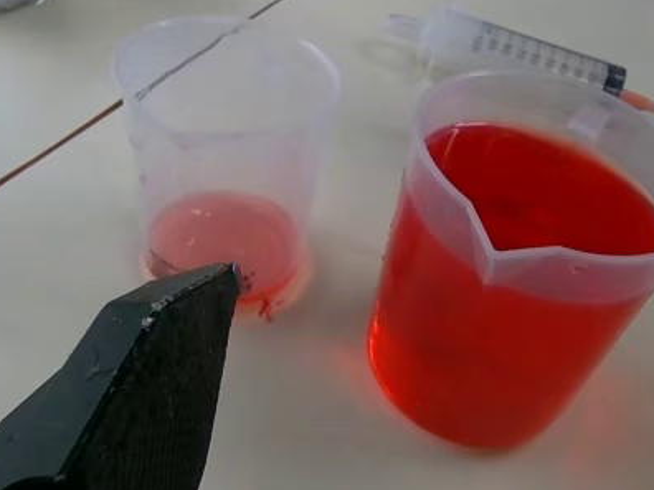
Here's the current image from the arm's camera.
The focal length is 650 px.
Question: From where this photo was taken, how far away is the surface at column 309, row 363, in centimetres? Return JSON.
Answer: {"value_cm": 24}

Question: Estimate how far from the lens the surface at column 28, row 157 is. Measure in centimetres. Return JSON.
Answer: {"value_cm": 30}

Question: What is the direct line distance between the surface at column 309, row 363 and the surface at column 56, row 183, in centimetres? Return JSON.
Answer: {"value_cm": 14}

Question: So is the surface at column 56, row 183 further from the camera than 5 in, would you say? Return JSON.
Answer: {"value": true}

